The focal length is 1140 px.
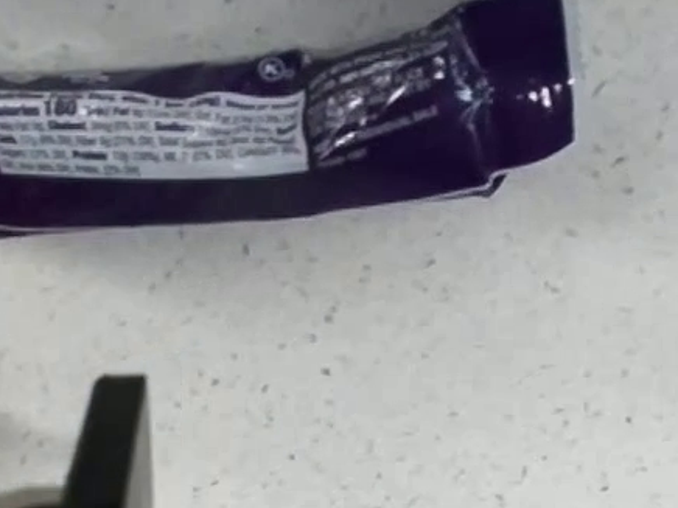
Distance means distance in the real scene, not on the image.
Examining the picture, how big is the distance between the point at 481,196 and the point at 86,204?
94 mm

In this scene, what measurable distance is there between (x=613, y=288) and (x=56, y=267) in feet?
0.458

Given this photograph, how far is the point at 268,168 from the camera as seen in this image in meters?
0.241

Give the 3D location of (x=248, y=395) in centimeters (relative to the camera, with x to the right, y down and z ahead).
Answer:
(-2.5, 3.8, 30.3)

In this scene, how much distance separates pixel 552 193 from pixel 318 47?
0.220ft

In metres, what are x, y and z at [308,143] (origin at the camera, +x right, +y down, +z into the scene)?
(-0.007, -0.023, 0.241)

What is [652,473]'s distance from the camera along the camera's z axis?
32.0cm

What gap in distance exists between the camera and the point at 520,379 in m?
0.303

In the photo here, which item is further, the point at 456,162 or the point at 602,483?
the point at 602,483

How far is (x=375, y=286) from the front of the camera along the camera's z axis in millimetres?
288

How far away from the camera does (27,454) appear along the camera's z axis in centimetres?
31.1

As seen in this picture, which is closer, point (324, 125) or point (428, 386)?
point (324, 125)

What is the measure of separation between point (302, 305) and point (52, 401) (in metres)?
0.075

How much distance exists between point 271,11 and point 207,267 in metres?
0.067

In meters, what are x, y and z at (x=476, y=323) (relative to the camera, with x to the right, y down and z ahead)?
(0.035, 0.018, 0.295)

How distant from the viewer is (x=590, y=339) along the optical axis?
29.8 cm

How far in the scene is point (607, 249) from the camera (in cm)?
28.6

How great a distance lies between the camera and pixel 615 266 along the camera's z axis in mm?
288

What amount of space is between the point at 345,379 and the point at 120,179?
90 mm

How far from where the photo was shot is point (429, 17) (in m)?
0.255
